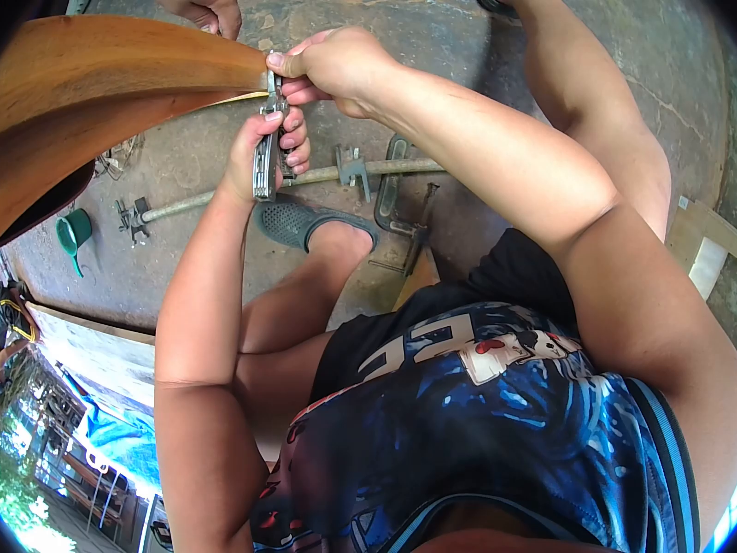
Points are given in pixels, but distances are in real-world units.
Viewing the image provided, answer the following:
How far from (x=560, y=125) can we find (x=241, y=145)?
0.39 metres

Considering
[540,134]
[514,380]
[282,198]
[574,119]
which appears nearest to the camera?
[514,380]

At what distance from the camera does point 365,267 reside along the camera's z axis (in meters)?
0.71

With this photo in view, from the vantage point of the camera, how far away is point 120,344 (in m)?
0.81

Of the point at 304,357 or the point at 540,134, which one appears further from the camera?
the point at 304,357

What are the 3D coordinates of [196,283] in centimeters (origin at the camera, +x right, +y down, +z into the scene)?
(-17.4, 0.5, 25.0)

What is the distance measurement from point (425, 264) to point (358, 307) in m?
0.25

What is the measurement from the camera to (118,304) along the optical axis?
875 millimetres

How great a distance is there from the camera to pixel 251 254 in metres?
0.70

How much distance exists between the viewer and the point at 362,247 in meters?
0.58

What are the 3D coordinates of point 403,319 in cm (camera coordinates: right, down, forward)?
(5.2, 6.3, 41.2)

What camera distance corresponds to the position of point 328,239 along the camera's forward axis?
1.782ft

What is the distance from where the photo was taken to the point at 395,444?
0.526 ft

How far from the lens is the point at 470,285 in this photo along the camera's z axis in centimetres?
40.3

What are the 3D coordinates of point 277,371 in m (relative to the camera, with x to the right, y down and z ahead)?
(-0.117, 0.122, 0.338)

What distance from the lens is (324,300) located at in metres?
0.48

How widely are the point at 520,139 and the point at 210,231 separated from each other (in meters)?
0.30

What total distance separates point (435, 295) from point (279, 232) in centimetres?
36.7

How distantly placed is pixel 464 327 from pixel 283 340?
263 millimetres

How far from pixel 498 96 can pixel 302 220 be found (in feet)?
1.62

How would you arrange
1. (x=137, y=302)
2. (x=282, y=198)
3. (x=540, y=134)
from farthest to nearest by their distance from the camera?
(x=137, y=302) > (x=282, y=198) > (x=540, y=134)

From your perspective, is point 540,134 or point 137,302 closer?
point 540,134
